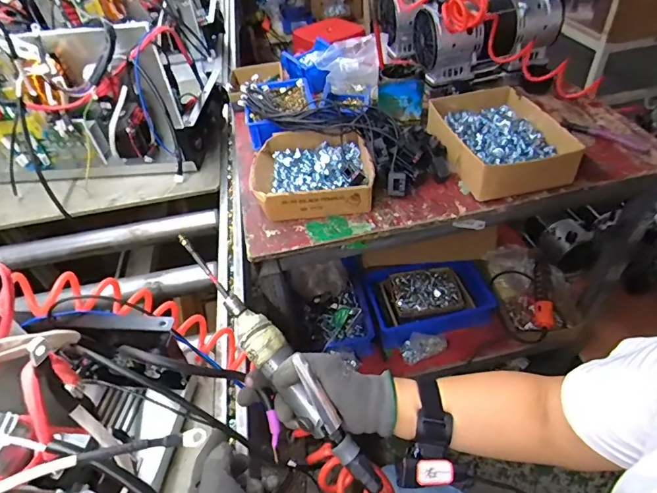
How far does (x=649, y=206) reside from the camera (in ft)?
2.553

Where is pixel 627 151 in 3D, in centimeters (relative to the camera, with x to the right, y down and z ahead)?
(52.8, -16.8, 75.2)

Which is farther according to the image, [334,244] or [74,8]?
[74,8]

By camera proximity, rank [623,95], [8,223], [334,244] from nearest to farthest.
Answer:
[334,244], [8,223], [623,95]

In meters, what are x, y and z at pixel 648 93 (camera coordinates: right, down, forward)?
(1.539, -0.738, 2.047)

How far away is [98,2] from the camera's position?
1.236 meters

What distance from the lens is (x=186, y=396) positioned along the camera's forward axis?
0.526 meters

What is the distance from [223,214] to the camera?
799mm

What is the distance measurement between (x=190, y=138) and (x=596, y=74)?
7.219 ft

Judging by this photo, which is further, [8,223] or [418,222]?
[8,223]

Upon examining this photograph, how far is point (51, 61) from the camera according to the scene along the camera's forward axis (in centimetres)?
82.2

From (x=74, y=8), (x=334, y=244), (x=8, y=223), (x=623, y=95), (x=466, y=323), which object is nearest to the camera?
(x=334, y=244)

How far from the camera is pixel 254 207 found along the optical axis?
751mm

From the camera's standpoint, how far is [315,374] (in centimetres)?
42.7

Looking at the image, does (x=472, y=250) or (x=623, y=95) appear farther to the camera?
(x=623, y=95)

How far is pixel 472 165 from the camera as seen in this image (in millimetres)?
691

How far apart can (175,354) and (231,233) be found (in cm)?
28.9

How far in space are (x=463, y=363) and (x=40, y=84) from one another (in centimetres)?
108.6

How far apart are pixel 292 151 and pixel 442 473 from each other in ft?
2.004

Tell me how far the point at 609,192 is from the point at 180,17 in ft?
4.058

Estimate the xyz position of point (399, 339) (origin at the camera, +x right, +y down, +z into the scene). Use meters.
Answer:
(0.176, 0.231, 1.062)

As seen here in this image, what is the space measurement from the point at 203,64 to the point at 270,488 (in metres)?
1.271

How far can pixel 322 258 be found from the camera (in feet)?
2.331
